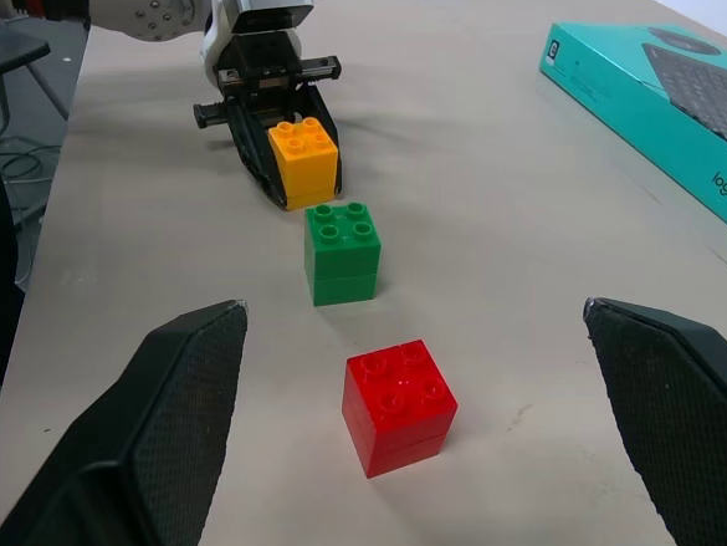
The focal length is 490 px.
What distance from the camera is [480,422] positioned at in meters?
0.196

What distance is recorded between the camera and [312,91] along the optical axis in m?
0.302

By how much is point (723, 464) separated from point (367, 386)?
109 millimetres

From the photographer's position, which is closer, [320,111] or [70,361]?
[70,361]

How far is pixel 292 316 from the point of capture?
22.7cm

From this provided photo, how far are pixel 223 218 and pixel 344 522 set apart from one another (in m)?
0.168

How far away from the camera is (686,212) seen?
322 millimetres

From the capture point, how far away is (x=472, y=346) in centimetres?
22.3

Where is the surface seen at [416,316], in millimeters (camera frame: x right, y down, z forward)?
(25, 21, 233)

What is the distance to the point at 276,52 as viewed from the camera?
0.287m

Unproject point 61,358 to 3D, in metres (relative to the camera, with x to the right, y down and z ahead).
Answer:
(-0.123, 0.035, 0.200)

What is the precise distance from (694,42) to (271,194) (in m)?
0.434

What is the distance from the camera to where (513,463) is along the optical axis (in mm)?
185

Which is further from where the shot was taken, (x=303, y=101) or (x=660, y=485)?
(x=303, y=101)

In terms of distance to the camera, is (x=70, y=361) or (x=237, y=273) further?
(x=237, y=273)

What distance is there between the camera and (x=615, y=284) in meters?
0.263

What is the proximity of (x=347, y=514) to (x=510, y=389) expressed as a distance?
0.085 m
